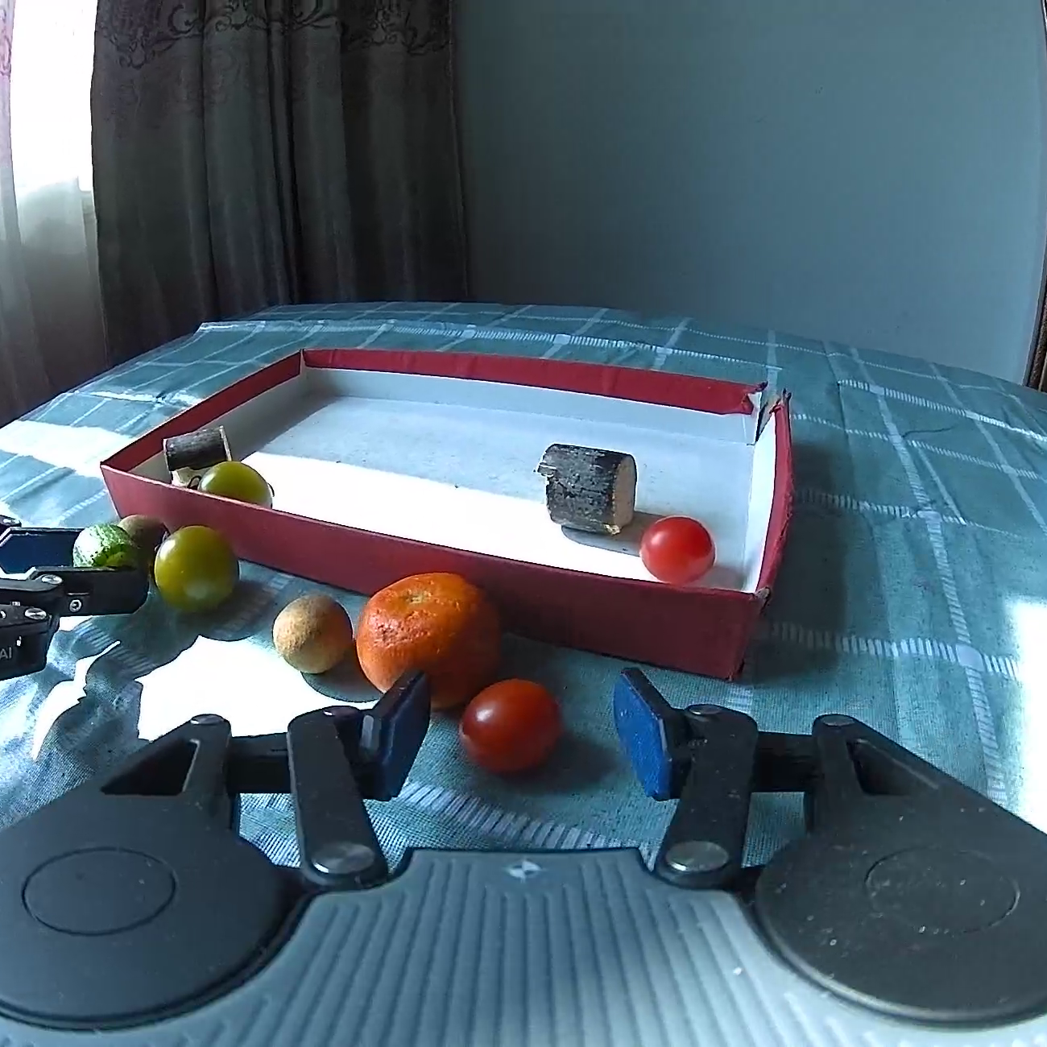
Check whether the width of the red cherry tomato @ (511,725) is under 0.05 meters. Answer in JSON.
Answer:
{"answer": true}
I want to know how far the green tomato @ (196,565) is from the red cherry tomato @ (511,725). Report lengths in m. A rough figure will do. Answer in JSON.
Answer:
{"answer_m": 0.14}
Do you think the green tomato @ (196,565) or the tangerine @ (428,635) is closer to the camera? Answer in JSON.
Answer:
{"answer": "tangerine"}
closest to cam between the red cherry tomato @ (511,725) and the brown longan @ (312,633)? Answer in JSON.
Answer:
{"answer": "red cherry tomato"}
